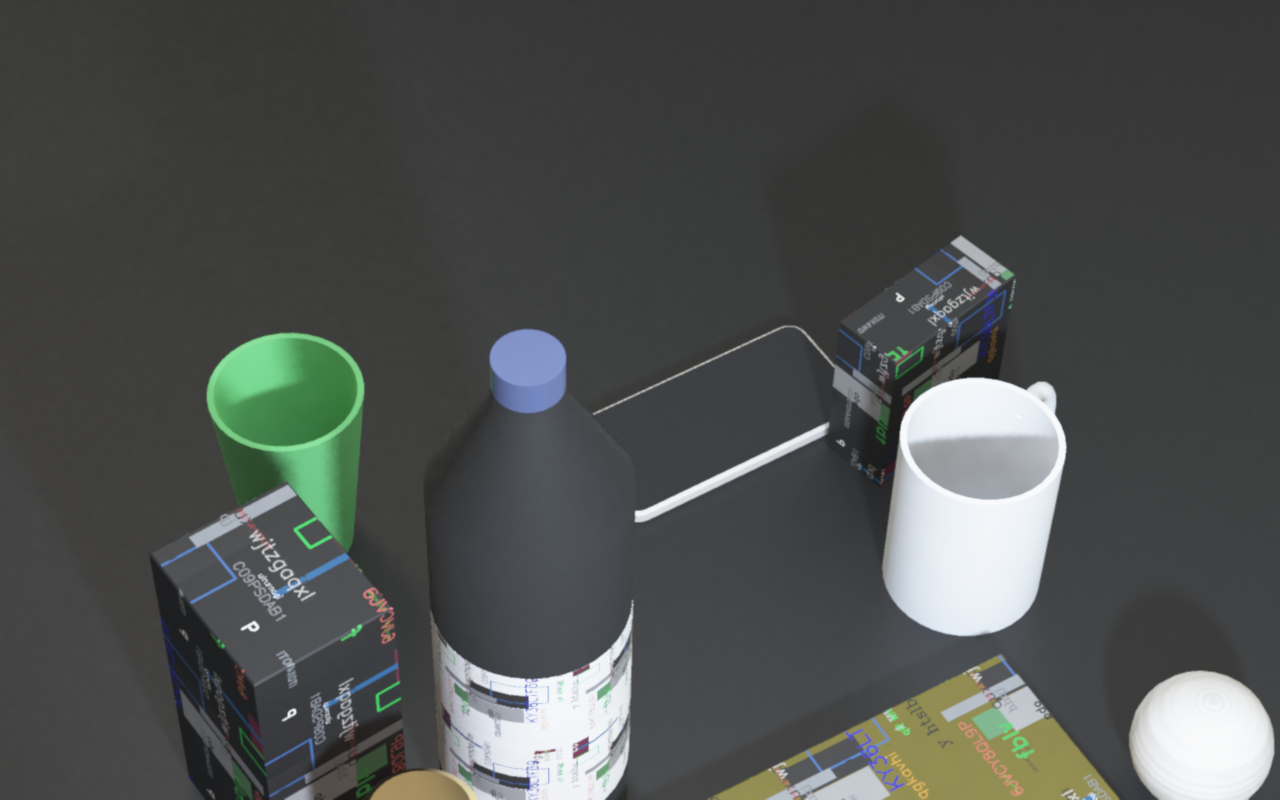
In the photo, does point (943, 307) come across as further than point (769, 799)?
Yes

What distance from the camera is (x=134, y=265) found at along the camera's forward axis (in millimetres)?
1597

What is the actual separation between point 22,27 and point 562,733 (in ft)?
2.198

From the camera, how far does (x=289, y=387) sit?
1438mm

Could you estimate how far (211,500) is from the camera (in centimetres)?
149.1

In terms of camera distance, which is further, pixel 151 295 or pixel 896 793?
pixel 151 295

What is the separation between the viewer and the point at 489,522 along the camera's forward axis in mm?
1170

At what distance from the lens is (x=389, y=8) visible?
1738 millimetres

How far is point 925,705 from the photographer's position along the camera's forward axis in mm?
1392

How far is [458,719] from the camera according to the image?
1280mm

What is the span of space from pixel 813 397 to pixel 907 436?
13.2cm

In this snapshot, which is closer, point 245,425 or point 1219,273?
point 245,425

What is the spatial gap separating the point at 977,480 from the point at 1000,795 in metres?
0.182

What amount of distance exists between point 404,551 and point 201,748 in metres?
0.182

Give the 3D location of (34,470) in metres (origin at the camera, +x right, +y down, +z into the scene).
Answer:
(-0.312, 0.036, 1.502)

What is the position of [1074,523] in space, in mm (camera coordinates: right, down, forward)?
(223, 63, 1492)

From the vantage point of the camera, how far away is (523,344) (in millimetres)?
1148
